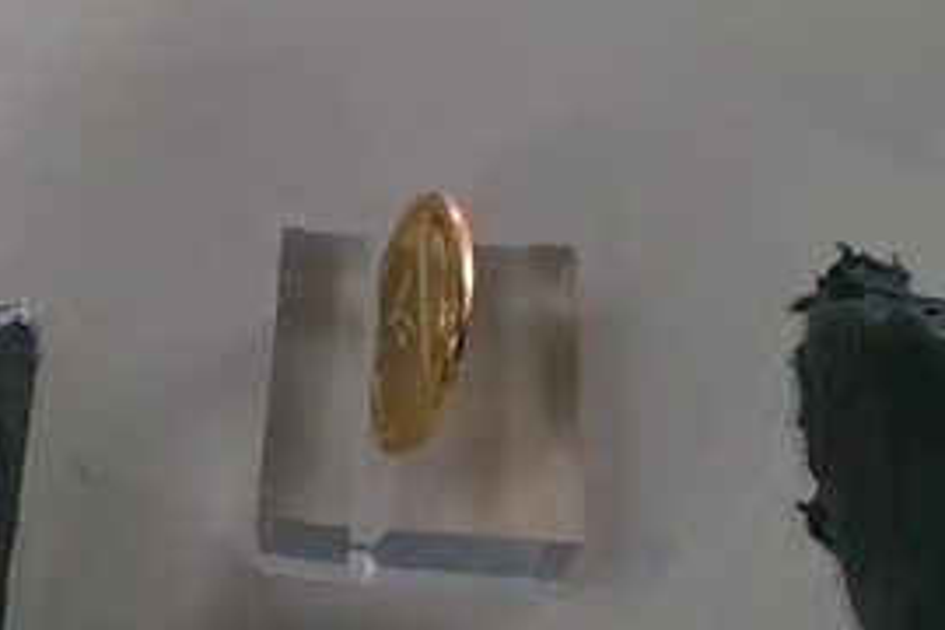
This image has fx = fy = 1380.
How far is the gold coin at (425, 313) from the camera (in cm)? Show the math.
Real span ≈ 2.2 cm
Endpoints: (418, 447), (432, 192)
Span in the image = √((432 - 418)² + (447 - 192)²) = 255 px
Distance = focal length × real span / span in the image = 1380 × 2.2 / 255 = 11.9 cm
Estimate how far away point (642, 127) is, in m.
0.154
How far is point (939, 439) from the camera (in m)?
0.081
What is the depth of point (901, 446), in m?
0.085
